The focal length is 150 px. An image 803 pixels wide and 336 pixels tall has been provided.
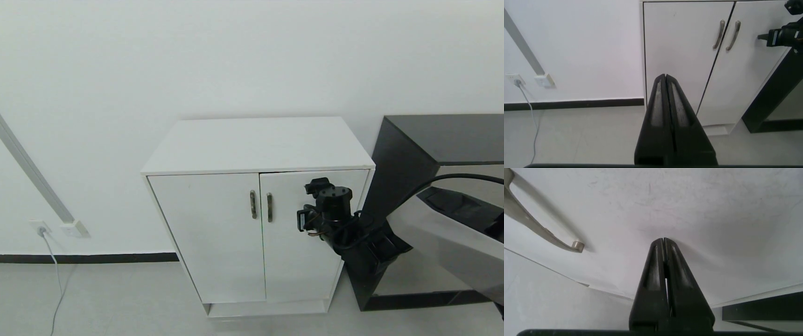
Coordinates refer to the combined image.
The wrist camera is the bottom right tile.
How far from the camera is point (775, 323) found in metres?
0.43

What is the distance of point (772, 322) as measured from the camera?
42.8cm

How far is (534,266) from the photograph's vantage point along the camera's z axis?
30.45 inches

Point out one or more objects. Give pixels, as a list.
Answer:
- handle (532, 223)

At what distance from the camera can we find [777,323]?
422 mm

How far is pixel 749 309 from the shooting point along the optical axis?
1.732 ft
